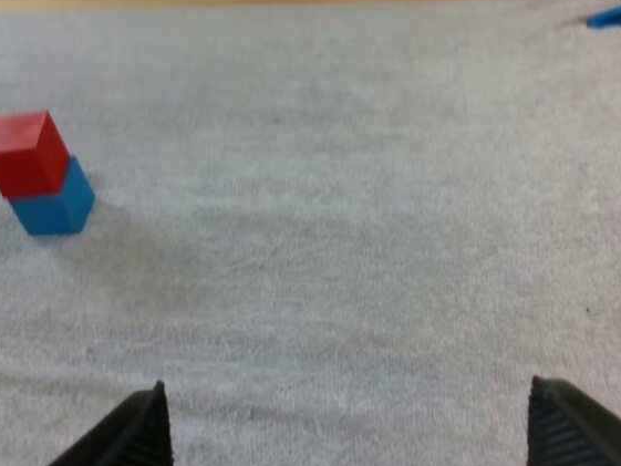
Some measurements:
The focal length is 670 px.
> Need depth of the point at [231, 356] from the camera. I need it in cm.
roughly 39.7 cm
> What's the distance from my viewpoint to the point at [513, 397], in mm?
roughly 360 mm
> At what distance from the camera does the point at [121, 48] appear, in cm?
roughly 66.7 cm
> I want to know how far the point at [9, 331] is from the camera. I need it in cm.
roughly 42.9 cm
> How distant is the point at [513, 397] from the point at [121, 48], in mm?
roughly 503 mm
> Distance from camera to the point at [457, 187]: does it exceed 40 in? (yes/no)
no
